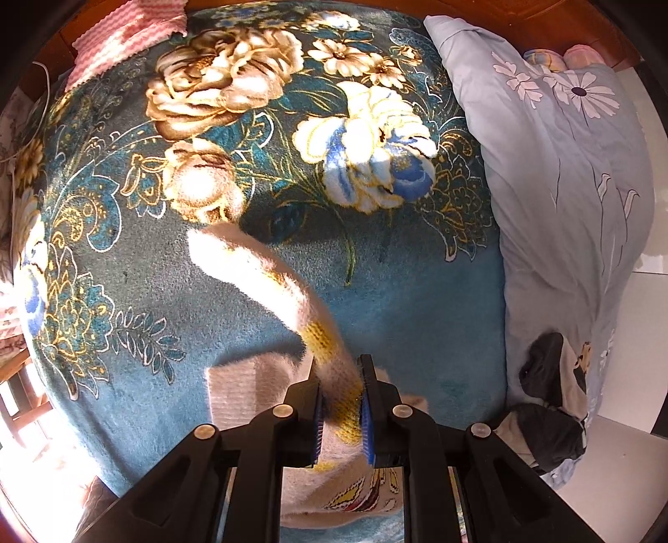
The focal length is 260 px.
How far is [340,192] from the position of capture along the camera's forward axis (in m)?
0.282

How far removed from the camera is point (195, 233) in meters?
0.235

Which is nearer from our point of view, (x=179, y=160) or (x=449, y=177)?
(x=179, y=160)

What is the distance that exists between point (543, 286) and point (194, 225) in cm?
48.8

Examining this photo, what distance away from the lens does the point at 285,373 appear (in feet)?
0.831

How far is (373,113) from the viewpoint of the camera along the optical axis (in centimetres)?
28.2

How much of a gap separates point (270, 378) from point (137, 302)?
169 mm

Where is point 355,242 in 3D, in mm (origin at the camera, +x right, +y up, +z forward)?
(20, 57, 291)

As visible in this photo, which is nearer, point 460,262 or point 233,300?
point 233,300

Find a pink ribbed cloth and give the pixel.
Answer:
(125, 33)

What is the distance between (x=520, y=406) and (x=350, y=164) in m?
0.510

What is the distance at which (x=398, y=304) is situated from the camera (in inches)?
12.19

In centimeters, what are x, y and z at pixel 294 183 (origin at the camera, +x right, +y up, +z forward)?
(-4.8, 12.1, 26.4)

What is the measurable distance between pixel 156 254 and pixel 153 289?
3.7cm

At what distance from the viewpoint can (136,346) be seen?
0.215 meters

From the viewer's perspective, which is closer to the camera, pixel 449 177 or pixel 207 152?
pixel 207 152

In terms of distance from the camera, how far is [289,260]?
26.8cm

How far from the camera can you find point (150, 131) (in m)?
0.196
